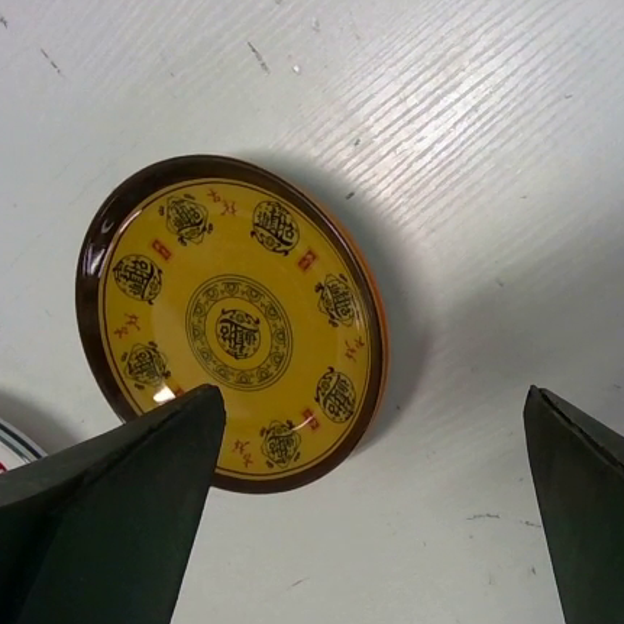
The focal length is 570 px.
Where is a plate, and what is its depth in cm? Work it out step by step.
Position in the image: (220, 280)
Edges: (93, 220), (371, 419)
Size in pixels = sqrt((371 - 93)^2 + (419 - 220)^2) = 342 px
Actual size: about 14.9 cm
Distance = focal length * actual size / size in pixels = 570 * 14.9 / 342 = 24.8 cm
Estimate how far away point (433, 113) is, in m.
0.23
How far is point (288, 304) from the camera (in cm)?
24.5
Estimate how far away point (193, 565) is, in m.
0.32
